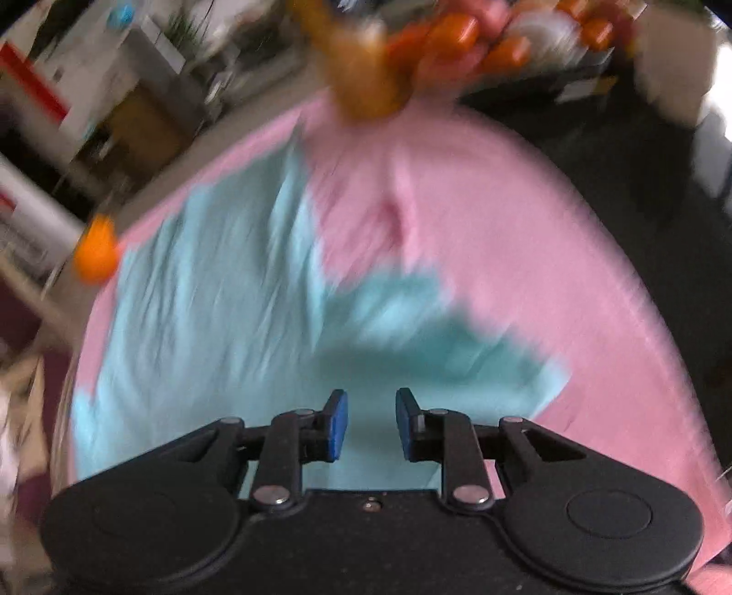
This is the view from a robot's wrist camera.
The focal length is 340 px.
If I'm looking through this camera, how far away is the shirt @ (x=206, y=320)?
30.8 centimeters
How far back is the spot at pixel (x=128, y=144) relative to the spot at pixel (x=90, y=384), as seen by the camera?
124.4 centimeters
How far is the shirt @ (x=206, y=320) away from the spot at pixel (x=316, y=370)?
15.3 centimeters
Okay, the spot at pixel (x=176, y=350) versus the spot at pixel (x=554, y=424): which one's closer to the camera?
the spot at pixel (x=554, y=424)
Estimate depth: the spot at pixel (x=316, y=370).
22.9 centimeters
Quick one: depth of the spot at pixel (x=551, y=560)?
3.6 centimeters
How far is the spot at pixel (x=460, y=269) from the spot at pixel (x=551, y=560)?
20.6 centimeters
